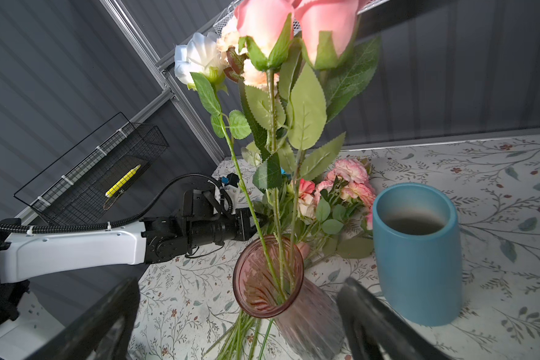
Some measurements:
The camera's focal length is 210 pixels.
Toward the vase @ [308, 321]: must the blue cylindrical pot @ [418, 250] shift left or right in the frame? left
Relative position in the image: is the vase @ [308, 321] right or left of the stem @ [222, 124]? right
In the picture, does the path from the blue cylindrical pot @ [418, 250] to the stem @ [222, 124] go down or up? up
